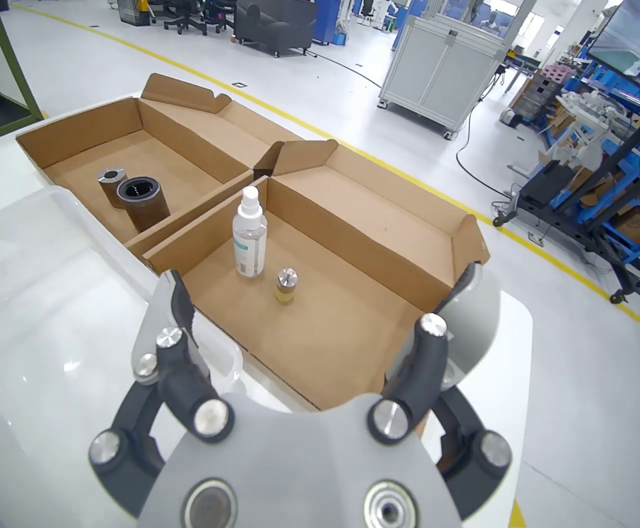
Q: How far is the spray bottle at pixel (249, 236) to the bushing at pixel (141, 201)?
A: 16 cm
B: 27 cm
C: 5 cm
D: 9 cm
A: A
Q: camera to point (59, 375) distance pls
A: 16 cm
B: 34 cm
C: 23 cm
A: C
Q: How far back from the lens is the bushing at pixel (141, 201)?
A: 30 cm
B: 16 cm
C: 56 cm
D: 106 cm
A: A
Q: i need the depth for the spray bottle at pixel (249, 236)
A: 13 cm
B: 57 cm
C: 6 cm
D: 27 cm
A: D
